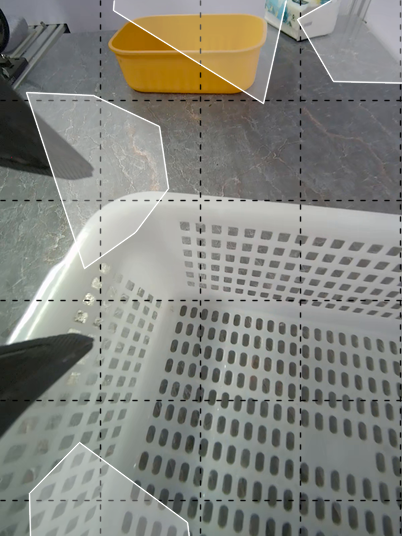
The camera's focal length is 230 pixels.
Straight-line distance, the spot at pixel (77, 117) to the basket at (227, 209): 395 mm.
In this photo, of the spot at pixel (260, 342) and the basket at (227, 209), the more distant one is the spot at pixel (260, 342).
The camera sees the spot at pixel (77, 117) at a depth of 383 mm.
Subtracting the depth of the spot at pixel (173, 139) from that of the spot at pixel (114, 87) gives 82 mm.
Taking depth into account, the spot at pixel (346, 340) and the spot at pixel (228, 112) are 370 mm apart.
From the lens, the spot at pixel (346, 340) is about 195 mm away.
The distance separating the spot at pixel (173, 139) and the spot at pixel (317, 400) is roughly 364 mm.
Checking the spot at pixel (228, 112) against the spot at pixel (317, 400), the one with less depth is the spot at pixel (317, 400).
